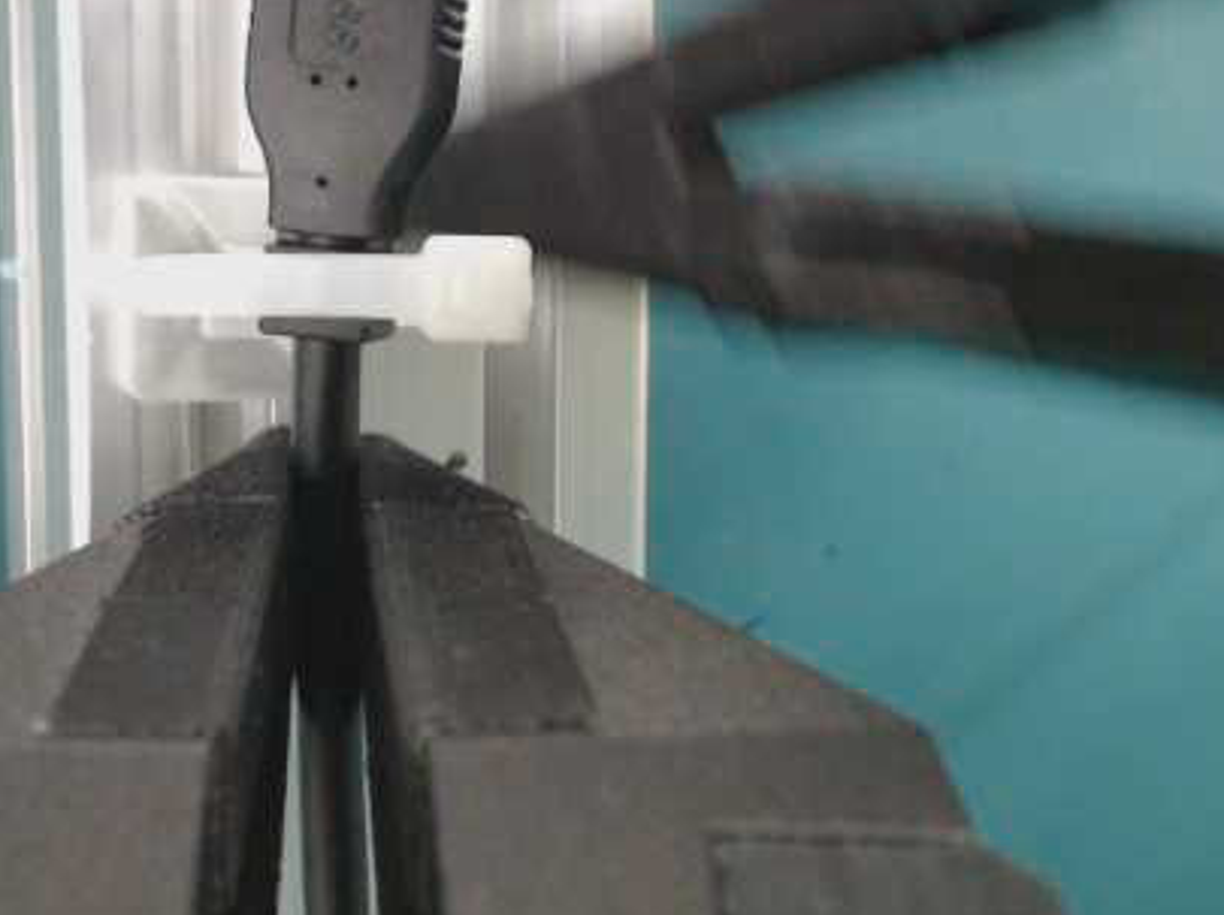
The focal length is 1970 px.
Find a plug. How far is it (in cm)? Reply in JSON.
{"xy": [358, 49], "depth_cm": 15.1}
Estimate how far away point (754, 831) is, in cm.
7.8
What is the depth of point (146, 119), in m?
0.175
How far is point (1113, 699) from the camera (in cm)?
25.7
